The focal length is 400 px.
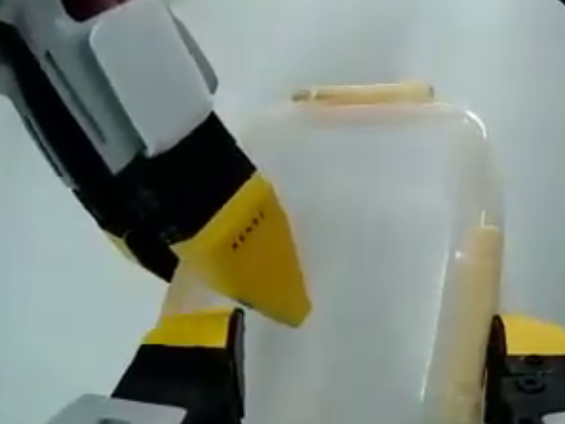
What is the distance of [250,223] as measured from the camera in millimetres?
102

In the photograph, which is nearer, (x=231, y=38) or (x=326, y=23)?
(x=326, y=23)

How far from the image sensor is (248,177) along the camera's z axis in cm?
10.1

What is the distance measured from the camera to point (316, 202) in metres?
0.233

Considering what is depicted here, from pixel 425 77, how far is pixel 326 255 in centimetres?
13.3

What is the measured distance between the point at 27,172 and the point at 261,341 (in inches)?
16.28

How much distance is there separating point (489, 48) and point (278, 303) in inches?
8.73

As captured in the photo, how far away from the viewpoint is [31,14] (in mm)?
70

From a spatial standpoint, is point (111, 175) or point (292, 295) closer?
point (292, 295)

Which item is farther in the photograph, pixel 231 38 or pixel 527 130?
pixel 231 38

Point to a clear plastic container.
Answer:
[375, 212]

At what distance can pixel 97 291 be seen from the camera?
0.289 meters

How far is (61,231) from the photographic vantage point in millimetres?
349

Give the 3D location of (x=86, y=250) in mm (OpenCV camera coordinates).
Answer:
(-169, 39, 317)

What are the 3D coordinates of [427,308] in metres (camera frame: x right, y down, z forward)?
(0.066, 0.048, 0.180)

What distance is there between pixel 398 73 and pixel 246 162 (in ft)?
0.626

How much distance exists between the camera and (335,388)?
0.184 meters

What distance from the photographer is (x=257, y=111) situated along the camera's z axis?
294mm
